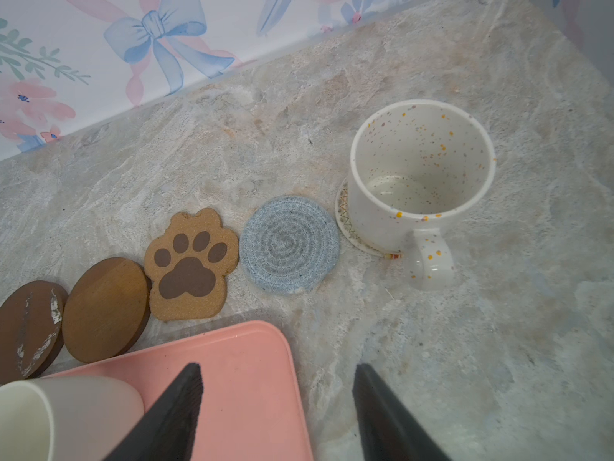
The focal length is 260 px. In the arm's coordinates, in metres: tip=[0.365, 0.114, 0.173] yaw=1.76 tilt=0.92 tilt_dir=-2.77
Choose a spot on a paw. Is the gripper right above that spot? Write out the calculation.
Paw: at (191, 263)
Going straight down, the gripper lands at: (315, 364)
Error right in the image: about -0.131 m
Error up in the image: about 0.096 m
Image right, in the arm's axes = (cos(yaw), sin(yaw)) = (cos(1.76), sin(1.76)) = (-0.188, 0.982)
Image up, in the arm's axes = (-sin(yaw), cos(yaw)) = (-0.982, -0.188)
Move = error right * image right + error up * image up = -0.131 * (-0.188, 0.982) + 0.096 * (-0.982, -0.188) = (-0.070, -0.147) m
Target = tip + move = (0.365, 0.114) + (-0.070, -0.147) = (0.295, -0.033) m
Distance to move = sqrt((-0.070)^2 + (-0.147)^2) = 0.163 m
Lined up (within 0.02 m)? 0.163 >= 0.02, so no
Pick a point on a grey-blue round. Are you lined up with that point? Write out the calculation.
Grey-blue round: at (289, 243)
Going straight down, the gripper lands at: (315, 364)
Error right in the image: about -0.019 m
Error up in the image: about 0.108 m
Image right, in the arm's axes = (cos(yaw), sin(yaw)) = (cos(1.76), sin(1.76)) = (-0.188, 0.982)
Image up, in the arm's axes = (-sin(yaw), cos(yaw)) = (-0.982, -0.188)
Move = error right * image right + error up * image up = -0.019 * (-0.188, 0.982) + 0.108 * (-0.982, -0.188) = (-0.102, -0.039) m
Target = tip + move = (0.365, 0.114) + (-0.102, -0.039) = (0.263, 0.075) m
Distance to move = sqrt((-0.102)^2 + (-0.039)^2) = 0.109 m
Lined up (within 0.02 m)? 0.109 >= 0.02, so no
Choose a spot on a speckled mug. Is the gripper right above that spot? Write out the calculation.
Speckled mug: at (420, 171)
Going straight down, the gripper lands at: (315, 364)
Error right in the image: about 0.114 m
Error up in the image: about 0.153 m
Image right, in the arm's axes = (cos(yaw), sin(yaw)) = (cos(1.76), sin(1.76)) = (-0.188, 0.982)
Image up, in the arm's axes = (-sin(yaw), cos(yaw)) = (-0.982, -0.188)
Move = error right * image right + error up * image up = 0.114 * (-0.188, 0.982) + 0.153 * (-0.982, -0.188) = (-0.172, 0.083) m
Target = tip + move = (0.365, 0.114) + (-0.172, 0.083) = (0.193, 0.197) m
Distance to move = sqrt((-0.172)^2 + 0.083^2) = 0.191 m
Lined up (within 0.02 m)? 0.191 >= 0.02, so no
